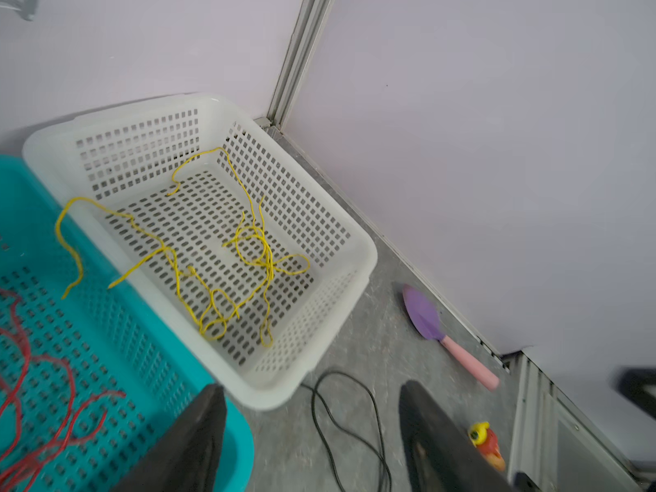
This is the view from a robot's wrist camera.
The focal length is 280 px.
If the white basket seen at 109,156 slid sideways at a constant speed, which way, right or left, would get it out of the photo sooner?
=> left
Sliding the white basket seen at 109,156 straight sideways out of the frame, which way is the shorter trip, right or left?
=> left
